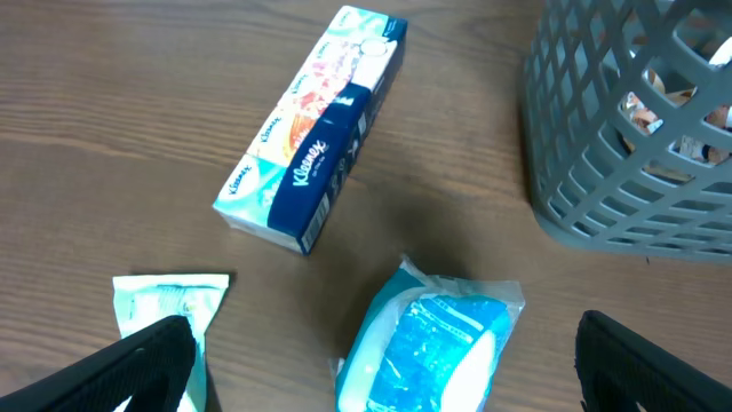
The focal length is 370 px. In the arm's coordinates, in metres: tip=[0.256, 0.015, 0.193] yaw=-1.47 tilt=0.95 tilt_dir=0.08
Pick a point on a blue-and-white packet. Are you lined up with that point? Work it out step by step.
Blue-and-white packet: pixel (429, 348)
Spot straight below the gripper: (359, 378)
Gap right in the picture: about 0.045 m
Gap up in the picture: about 0.019 m
Picture right, in the arm's axes = (cos(yaw), sin(yaw)) = (cos(-1.47), sin(-1.47)) = (0.101, -0.995)
Picture up, in the arm's axes = (-sin(yaw), cos(yaw)) = (0.995, 0.101)
Move = gap right * picture right + gap up * picture up = 0.045 * (0.101, -0.995) + 0.019 * (0.995, 0.101) = (0.023, -0.043) m
New position = tip + move = (0.256, 0.015) + (0.023, -0.043) = (0.279, -0.028) m
Length of the move = sqrt(0.023^2 + (-0.043)^2) = 0.049 m
Lined up (within 0.02 m)? 0.049 >= 0.02, so no
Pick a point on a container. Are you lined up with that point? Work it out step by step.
Container: pixel (618, 172)
Spot straight below the gripper: (359, 378)
Gap right in the picture: about 0.147 m
Gap up in the picture: about 0.104 m
Picture right, in the arm's axes = (cos(yaw), sin(yaw)) = (cos(-1.47), sin(-1.47)) = (0.101, -0.995)
Picture up, in the arm's axes = (-sin(yaw), cos(yaw)) = (0.995, 0.101)
Move = gap right * picture right + gap up * picture up = 0.147 * (0.101, -0.995) + 0.104 * (0.995, 0.101) = (0.118, -0.136) m
New position = tip + move = (0.256, 0.015) + (0.118, -0.136) = (0.374, -0.121) m
Length of the move = sqrt(0.118^2 + (-0.136)^2) = 0.180 m
Lined up (within 0.02 m)? 0.180 >= 0.02, so no
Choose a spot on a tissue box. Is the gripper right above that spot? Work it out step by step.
Tissue box: pixel (315, 132)
Spot straight below the gripper: (359, 378)
Gap right in the picture: about -0.041 m
Gap up in the picture: about 0.189 m
Picture right, in the arm's axes = (cos(yaw), sin(yaw)) = (cos(-1.47), sin(-1.47)) = (0.101, -0.995)
Picture up, in the arm's axes = (-sin(yaw), cos(yaw)) = (0.995, 0.101)
Move = gap right * picture right + gap up * picture up = -0.041 * (0.101, -0.995) + 0.189 * (0.995, 0.101) = (0.184, 0.060) m
New position = tip + move = (0.256, 0.015) + (0.184, 0.060) = (0.440, 0.075) m
Length of the move = sqrt(0.184^2 + 0.060^2) = 0.194 m
Lined up (within 0.02 m)? 0.194 >= 0.02, so no
